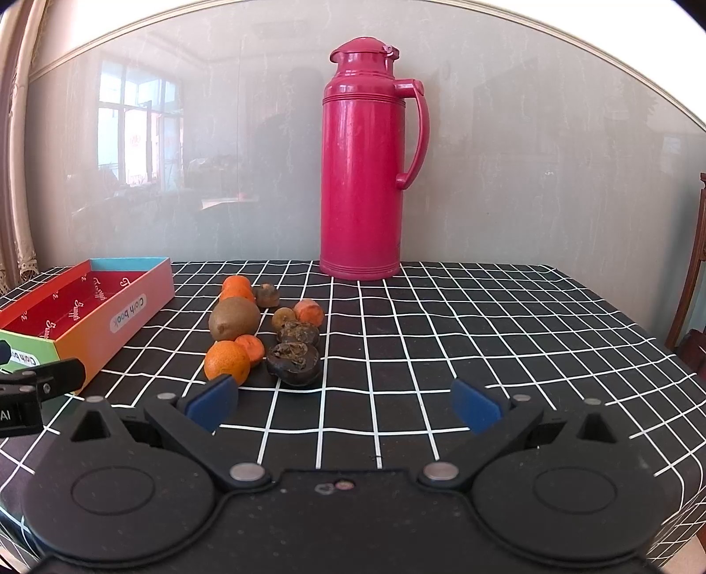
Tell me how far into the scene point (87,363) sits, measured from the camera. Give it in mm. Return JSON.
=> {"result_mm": 235}
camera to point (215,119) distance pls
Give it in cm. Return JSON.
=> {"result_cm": 51.6}
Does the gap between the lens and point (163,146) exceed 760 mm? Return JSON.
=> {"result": false}
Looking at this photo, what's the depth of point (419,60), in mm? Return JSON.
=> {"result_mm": 474}
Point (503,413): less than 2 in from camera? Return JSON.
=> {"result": false}
